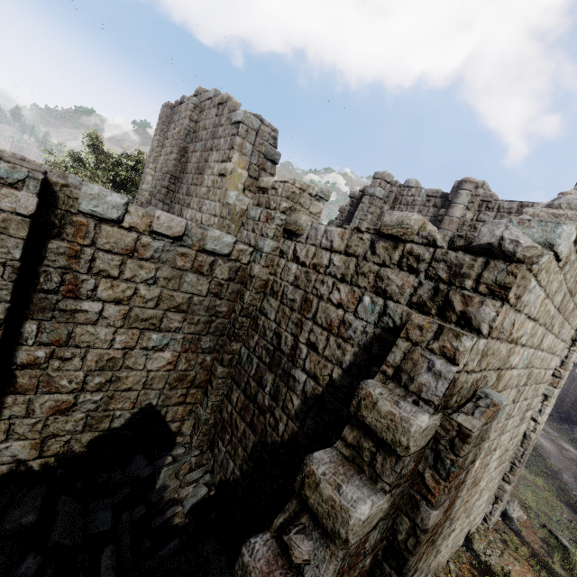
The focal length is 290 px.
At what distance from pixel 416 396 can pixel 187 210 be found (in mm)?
11314

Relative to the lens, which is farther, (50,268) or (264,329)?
(264,329)

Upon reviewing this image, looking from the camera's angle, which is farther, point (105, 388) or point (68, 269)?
point (105, 388)

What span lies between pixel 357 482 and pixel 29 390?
18.8 ft

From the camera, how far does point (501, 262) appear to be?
354cm

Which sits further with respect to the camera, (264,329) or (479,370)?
(264,329)

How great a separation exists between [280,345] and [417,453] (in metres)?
3.42

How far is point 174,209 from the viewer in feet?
43.3

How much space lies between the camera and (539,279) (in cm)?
418

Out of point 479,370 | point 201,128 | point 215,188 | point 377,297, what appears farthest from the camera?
point 201,128

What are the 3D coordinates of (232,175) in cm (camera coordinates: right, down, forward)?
(-192, -386, 985)

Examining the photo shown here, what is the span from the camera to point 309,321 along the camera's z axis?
572cm

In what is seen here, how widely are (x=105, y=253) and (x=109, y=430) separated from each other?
12.8 feet

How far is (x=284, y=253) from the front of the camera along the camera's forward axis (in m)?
6.73

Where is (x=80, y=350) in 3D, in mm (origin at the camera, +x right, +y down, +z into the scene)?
(-3894, 1157, 5406)

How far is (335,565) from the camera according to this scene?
111 inches

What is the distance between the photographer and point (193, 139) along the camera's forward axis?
1318 centimetres

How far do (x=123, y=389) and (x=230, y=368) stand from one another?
7.72 ft

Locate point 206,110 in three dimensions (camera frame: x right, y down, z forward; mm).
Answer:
(-3632, -7840, 12703)

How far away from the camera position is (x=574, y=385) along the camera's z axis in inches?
1148

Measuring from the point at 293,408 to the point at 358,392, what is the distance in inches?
98.2

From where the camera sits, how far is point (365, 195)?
1577 centimetres

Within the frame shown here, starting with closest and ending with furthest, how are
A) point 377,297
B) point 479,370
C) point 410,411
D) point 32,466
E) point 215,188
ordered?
point 410,411 → point 479,370 → point 377,297 → point 32,466 → point 215,188
